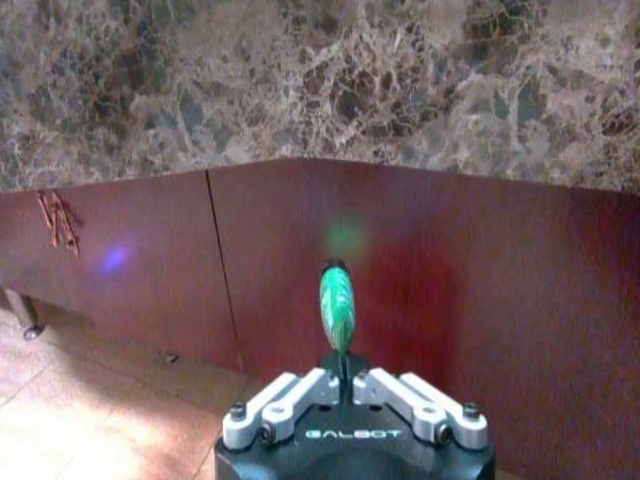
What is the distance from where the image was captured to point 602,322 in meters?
0.408

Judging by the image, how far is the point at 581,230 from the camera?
1.253 ft

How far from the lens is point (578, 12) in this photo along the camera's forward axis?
28.2 cm

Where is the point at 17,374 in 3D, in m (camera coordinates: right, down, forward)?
(-0.906, 0.304, 1.036)

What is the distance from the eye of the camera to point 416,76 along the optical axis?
345mm

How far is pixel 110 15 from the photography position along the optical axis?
34.7cm

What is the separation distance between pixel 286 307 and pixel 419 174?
0.285 metres

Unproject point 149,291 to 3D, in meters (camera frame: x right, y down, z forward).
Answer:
(-0.351, 0.080, 0.716)

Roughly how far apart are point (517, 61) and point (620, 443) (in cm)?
42.2

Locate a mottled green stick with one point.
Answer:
(337, 303)

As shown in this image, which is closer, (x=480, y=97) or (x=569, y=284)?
(x=480, y=97)

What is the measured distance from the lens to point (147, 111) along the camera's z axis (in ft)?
1.268

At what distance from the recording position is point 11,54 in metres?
0.354

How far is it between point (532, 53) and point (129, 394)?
1076 millimetres

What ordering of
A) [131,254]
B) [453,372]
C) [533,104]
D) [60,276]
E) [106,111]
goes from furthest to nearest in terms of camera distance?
[60,276] → [131,254] → [453,372] → [106,111] → [533,104]

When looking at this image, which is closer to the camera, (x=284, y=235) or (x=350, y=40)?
(x=350, y=40)

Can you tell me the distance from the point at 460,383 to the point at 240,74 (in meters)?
0.443

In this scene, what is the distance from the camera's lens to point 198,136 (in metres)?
0.402
